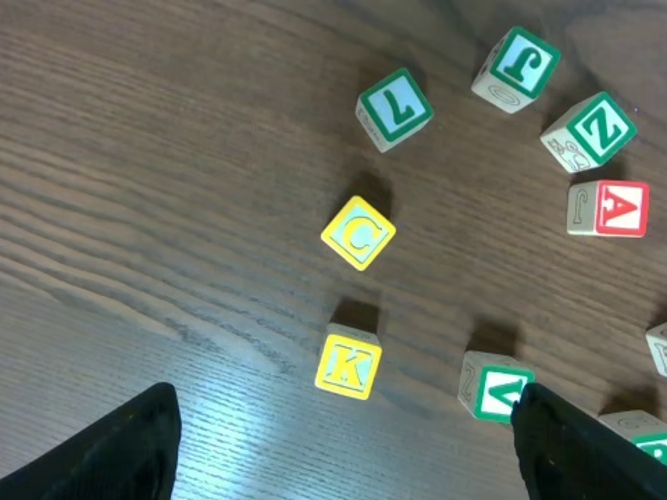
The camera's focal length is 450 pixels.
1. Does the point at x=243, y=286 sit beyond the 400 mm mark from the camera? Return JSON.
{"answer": false}
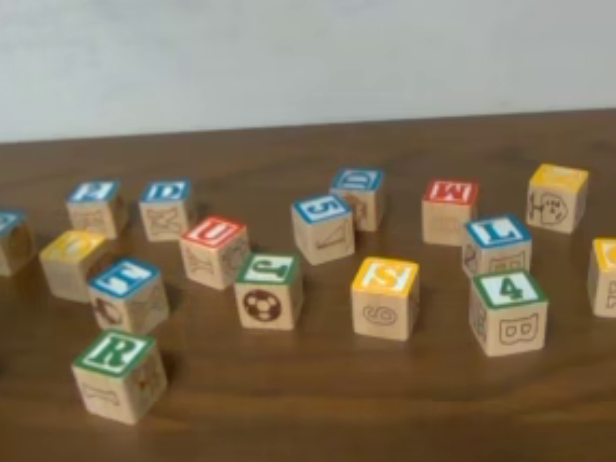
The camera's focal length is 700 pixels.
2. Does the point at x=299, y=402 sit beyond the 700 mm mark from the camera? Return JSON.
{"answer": false}
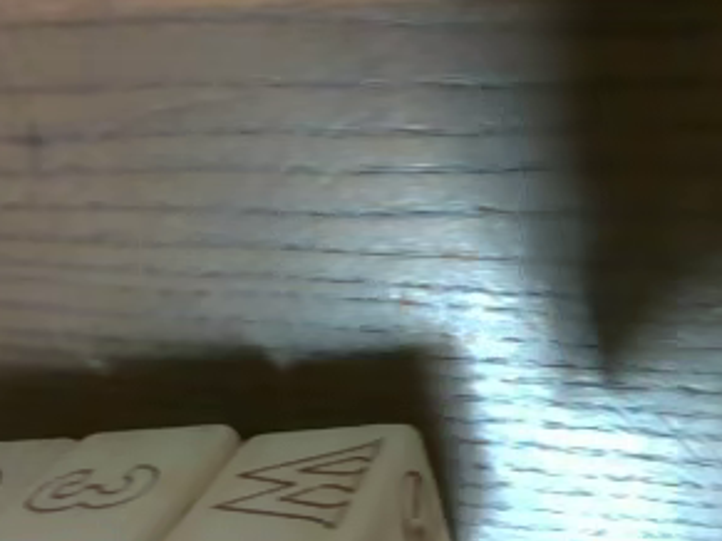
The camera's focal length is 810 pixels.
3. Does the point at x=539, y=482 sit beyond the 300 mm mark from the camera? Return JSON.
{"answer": false}
